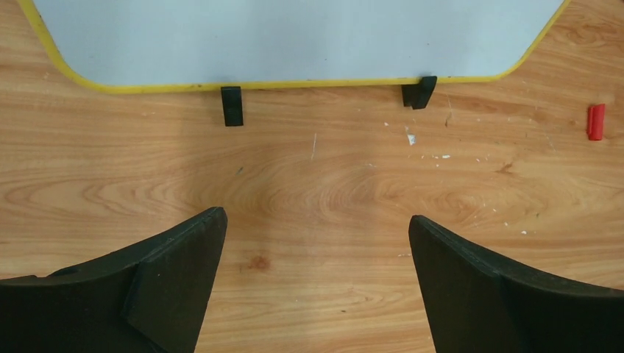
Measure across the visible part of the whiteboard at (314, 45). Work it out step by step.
Actual size ≈ 33.9 cm
Edges: (54, 45), (531, 45)
Apparent size = 531 − 54 = 477 px
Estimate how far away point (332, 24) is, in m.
0.201
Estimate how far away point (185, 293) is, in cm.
10.5
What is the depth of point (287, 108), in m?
0.259
